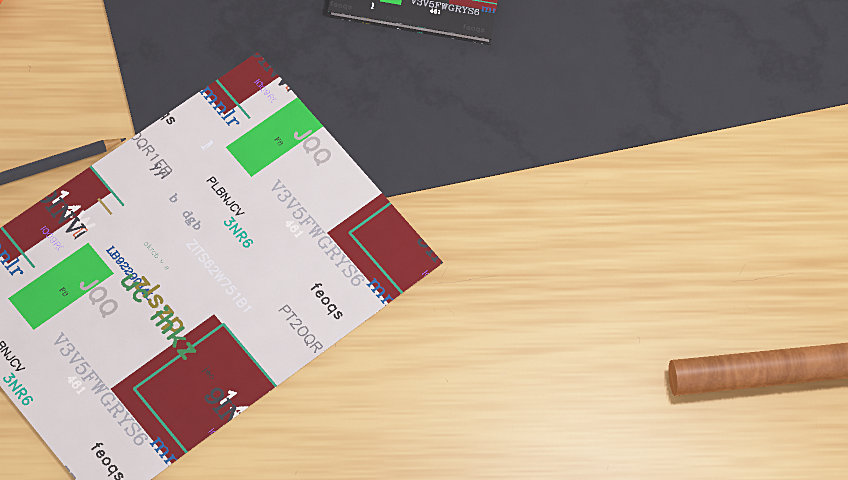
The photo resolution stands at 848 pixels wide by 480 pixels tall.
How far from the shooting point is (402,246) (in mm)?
1745

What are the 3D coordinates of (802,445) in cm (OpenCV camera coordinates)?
(26.2, 14.2, 171.4)

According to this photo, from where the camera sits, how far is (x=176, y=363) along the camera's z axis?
1.70m

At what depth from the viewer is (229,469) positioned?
167.0cm

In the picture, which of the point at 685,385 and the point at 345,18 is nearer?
the point at 685,385

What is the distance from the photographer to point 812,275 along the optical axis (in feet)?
5.80

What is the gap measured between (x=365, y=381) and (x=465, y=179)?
170 millimetres

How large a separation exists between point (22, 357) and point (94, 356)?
49mm

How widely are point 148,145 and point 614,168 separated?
13.17 inches

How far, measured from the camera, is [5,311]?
1.70 metres

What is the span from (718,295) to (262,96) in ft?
1.17

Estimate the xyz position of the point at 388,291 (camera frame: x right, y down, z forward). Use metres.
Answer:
(-0.025, 0.036, 1.730)

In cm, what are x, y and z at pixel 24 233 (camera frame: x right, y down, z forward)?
(-27.8, -0.5, 172.3)

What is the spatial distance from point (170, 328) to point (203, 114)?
16.6 centimetres

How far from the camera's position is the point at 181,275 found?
1.72m

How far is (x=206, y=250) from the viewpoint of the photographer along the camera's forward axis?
1730mm

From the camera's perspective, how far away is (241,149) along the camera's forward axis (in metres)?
1.76

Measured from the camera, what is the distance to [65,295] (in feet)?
5.60

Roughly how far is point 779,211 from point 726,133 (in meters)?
0.07
